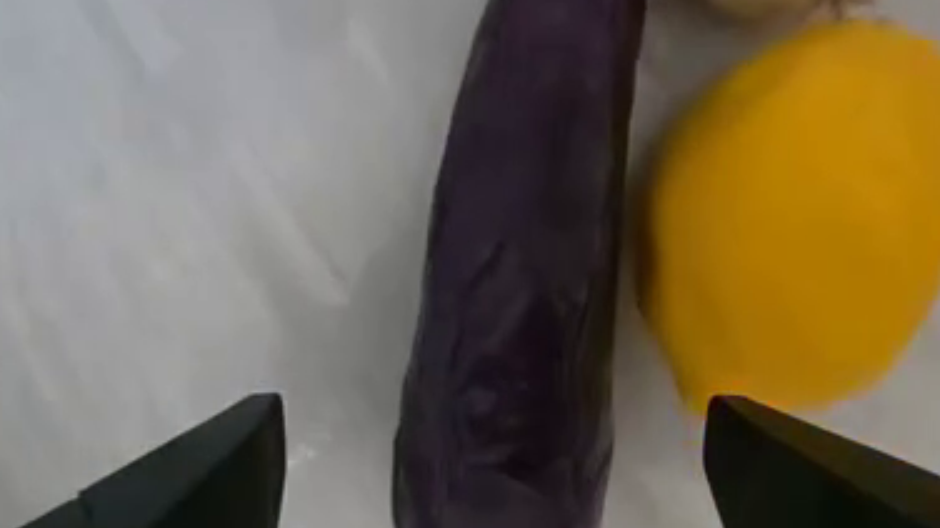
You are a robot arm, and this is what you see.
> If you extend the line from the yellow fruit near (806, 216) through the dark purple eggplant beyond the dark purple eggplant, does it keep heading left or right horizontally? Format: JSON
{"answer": "left"}
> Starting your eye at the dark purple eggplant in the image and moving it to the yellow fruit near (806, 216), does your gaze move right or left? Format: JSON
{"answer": "right"}
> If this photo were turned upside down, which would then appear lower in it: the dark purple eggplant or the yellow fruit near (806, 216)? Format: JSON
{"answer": "the yellow fruit"}
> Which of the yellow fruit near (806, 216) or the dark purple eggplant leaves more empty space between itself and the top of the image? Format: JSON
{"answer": "the dark purple eggplant"}
